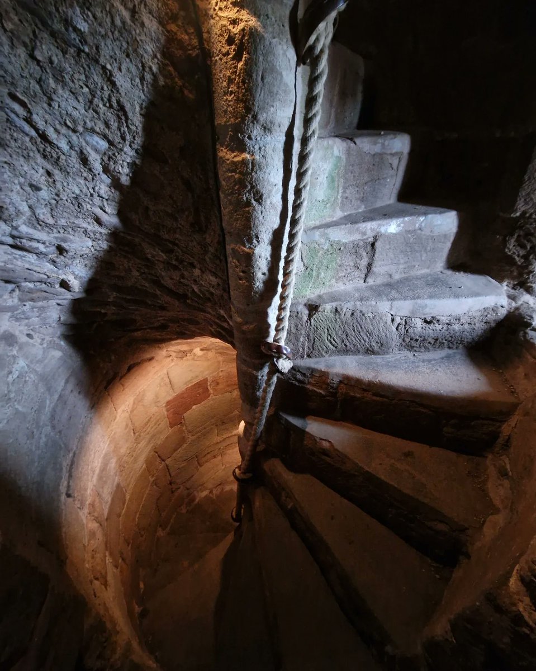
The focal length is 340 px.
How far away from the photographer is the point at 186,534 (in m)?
2.82

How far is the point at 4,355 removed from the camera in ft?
3.58

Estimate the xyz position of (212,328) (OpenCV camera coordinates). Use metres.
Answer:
(-0.29, -0.04, 1.76)

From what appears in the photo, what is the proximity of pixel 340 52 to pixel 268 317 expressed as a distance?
110 cm

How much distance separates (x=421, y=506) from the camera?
103 centimetres

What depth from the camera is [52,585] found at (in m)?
1.01

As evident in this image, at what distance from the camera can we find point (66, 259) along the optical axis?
3.66ft

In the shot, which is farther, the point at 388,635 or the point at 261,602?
the point at 261,602

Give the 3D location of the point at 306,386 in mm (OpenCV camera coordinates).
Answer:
(144, 194, 1311)

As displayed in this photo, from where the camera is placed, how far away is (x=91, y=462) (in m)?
1.57

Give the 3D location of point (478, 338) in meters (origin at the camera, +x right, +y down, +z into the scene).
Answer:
(0.79, 0.01, 1.30)

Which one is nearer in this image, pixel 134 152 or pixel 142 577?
pixel 134 152

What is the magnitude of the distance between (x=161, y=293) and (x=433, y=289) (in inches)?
43.1

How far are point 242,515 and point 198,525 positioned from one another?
1343 mm

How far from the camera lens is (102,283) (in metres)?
1.29

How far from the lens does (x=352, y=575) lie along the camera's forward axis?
3.47ft

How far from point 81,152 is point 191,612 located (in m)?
1.95

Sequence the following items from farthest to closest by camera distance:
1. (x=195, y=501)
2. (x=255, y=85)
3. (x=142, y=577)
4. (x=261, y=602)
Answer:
(x=195, y=501) > (x=142, y=577) > (x=261, y=602) > (x=255, y=85)

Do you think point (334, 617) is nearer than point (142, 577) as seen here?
Yes

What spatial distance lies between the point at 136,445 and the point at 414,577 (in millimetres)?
1690

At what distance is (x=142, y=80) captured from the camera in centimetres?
82

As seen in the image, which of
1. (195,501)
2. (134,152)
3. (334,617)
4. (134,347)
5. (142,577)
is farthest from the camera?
(195,501)

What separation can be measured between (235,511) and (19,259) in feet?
5.09
